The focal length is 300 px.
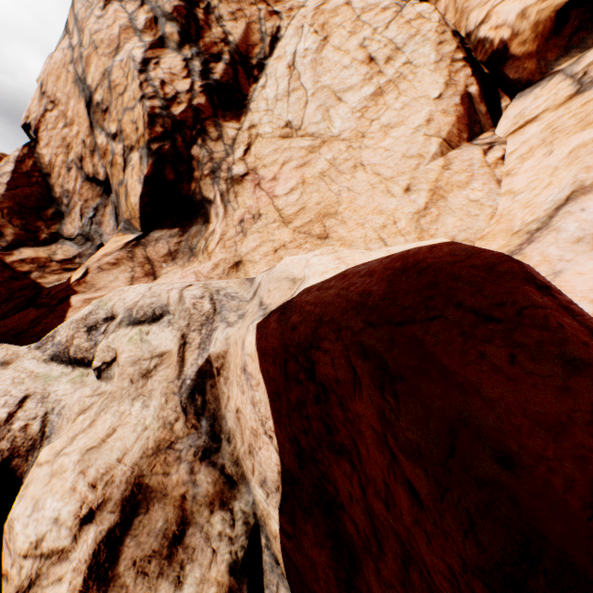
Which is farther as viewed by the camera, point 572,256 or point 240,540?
point 572,256

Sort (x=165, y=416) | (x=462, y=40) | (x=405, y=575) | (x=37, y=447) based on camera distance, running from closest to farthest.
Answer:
(x=405, y=575) < (x=165, y=416) < (x=37, y=447) < (x=462, y=40)

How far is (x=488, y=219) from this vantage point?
823 centimetres

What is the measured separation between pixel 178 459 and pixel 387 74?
15.4 metres

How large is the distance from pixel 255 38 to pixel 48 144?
524 inches

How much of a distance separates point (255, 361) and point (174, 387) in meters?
1.74

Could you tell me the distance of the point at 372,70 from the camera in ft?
42.1

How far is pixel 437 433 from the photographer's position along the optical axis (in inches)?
48.3

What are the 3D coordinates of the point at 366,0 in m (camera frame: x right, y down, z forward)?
(3.34, -14.14, 14.16)

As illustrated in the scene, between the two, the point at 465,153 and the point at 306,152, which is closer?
the point at 465,153

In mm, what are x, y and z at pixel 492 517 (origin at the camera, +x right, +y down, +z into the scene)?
(682, 769, 1031)

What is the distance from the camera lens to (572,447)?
119 centimetres

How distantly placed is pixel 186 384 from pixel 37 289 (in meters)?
14.9

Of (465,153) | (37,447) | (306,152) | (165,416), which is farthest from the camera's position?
(306,152)

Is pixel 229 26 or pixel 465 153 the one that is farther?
pixel 229 26

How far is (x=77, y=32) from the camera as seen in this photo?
16.2 metres

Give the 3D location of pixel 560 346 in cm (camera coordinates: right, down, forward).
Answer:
(130, 24, 146)

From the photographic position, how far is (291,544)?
8.83ft

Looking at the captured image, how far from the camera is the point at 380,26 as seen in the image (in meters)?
13.4

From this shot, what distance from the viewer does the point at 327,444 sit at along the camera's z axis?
2.12 meters

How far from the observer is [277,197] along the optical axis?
1148 cm

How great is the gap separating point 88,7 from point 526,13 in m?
20.1

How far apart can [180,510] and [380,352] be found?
331 centimetres
